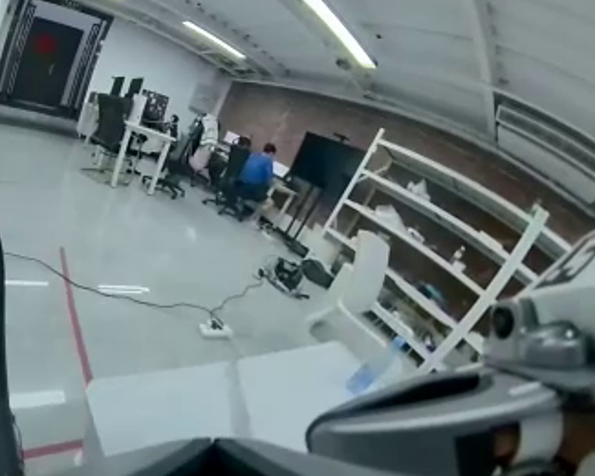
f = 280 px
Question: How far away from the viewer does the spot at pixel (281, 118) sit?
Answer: 5.39 m

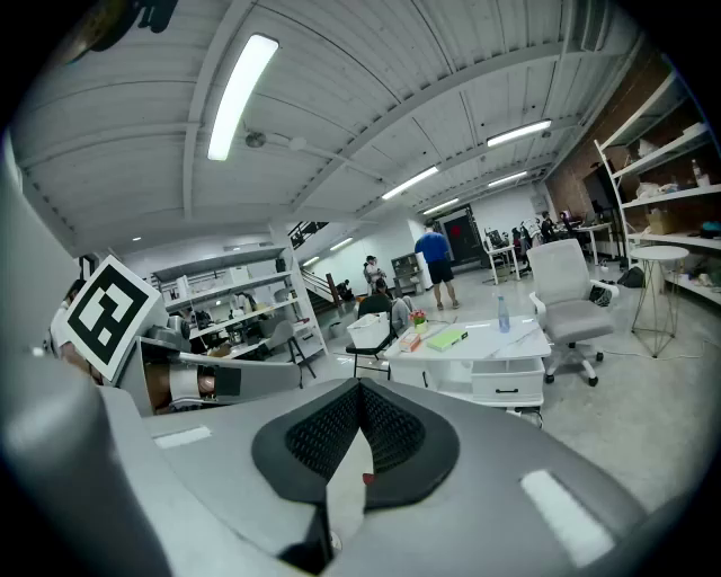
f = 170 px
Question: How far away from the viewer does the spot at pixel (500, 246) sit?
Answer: 3.01 m

